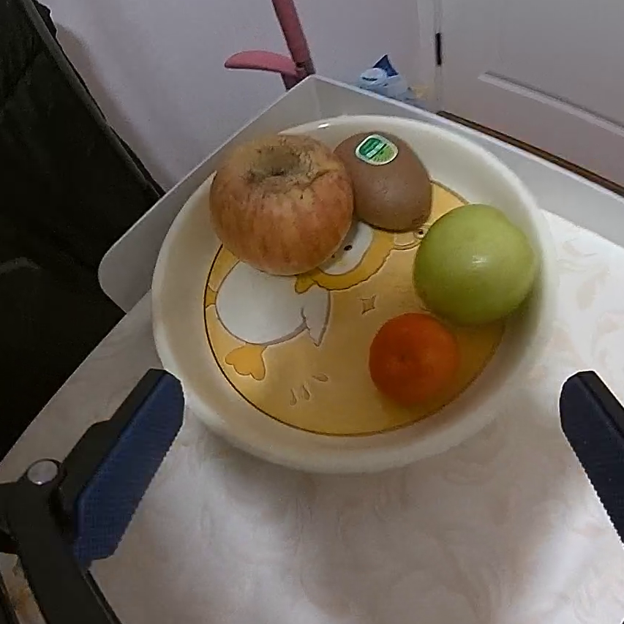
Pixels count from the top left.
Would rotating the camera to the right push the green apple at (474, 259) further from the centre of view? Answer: no
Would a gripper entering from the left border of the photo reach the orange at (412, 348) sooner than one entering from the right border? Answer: no
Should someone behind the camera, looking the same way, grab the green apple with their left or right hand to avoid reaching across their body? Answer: right
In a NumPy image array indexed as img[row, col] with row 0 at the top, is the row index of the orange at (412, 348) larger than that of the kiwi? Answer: yes
